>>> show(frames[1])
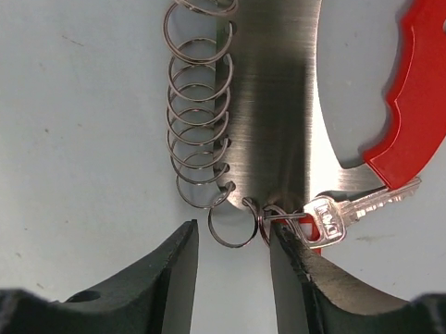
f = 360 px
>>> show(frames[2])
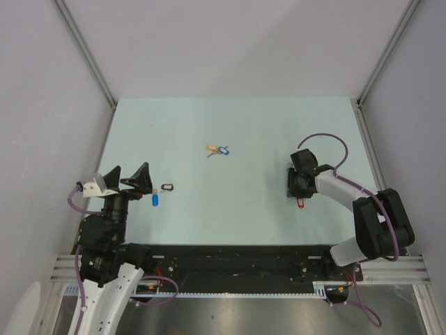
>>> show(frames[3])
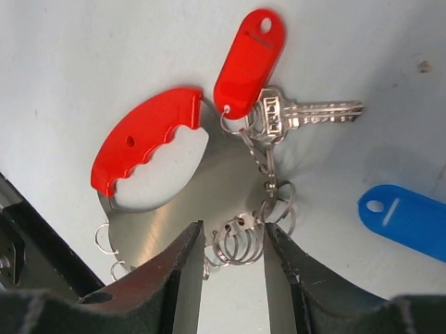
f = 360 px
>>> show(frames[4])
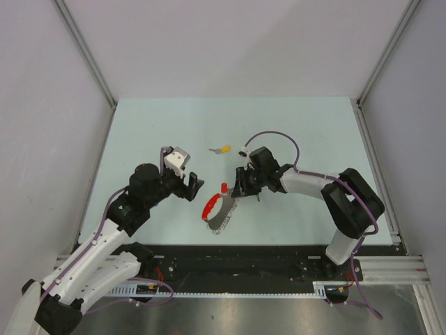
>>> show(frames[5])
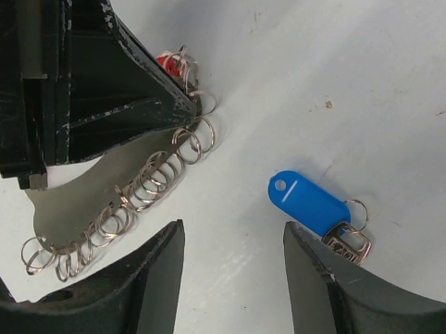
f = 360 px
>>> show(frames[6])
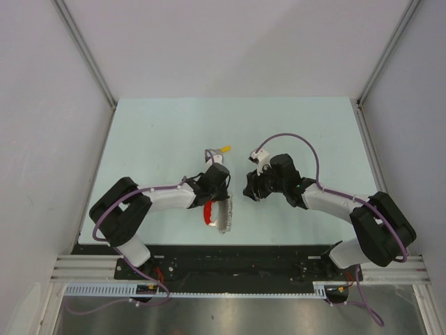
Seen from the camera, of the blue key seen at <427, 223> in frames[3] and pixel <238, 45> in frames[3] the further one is pixel <238, 45> in frames[3].
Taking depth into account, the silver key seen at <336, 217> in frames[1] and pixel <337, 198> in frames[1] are 1 cm apart.
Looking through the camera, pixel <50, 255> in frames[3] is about 34 cm away.
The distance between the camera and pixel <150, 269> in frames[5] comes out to 9 cm.
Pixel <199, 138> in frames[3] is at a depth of 19 cm.
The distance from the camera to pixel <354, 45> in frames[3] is 13 cm.
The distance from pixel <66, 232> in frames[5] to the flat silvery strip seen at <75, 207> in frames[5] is 2 cm.
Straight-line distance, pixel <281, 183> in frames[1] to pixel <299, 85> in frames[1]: 4 cm.
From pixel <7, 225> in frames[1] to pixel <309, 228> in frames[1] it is 14 cm.
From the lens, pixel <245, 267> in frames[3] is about 20 cm away.
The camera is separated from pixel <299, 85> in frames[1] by 13 cm.
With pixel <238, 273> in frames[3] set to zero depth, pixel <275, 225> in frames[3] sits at -6 cm.
